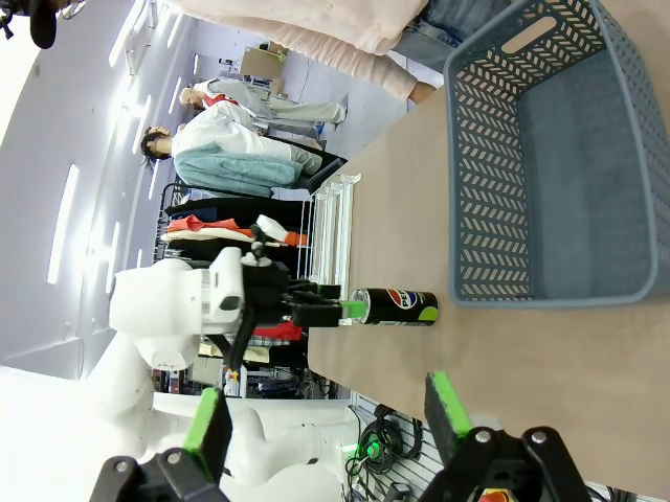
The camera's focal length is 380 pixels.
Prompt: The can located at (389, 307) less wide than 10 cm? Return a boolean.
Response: true

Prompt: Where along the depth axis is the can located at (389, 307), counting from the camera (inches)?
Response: 21.4 in

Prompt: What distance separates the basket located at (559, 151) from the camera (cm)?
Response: 39.2 cm

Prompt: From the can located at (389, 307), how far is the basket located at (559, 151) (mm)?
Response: 318 mm

